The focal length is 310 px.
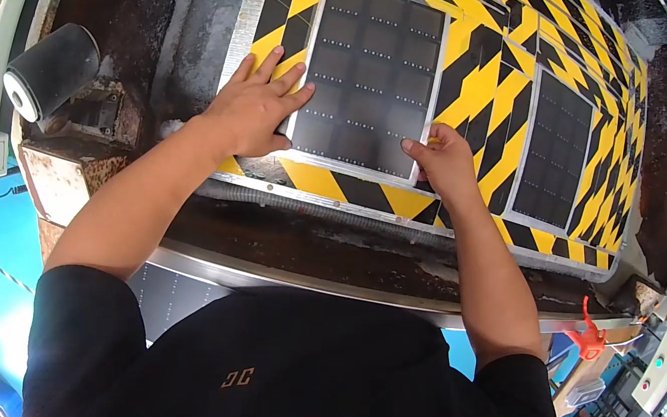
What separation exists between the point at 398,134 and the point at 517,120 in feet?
0.751

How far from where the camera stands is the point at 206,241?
1.426 ft

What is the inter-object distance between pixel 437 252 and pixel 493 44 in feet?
1.477

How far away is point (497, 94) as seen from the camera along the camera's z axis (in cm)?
43.0

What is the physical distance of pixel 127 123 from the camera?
12.96 inches

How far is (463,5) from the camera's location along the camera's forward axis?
1.275ft

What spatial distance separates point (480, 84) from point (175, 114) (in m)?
0.590

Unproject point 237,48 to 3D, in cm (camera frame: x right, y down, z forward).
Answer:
(-12.8, -22.2, 37.5)

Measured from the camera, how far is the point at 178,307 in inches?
16.77

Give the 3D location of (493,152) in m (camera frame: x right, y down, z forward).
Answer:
(0.263, -0.085, 0.452)

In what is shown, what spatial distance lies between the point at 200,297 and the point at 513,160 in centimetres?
54.8

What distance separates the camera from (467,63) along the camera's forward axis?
0.417m

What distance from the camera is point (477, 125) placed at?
0.442m

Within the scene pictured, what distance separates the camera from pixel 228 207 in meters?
0.586

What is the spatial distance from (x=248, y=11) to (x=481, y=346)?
0.547m

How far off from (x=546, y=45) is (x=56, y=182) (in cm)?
78.9

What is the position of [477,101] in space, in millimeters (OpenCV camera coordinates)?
(232, -161, 430)

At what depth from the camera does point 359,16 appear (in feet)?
1.249
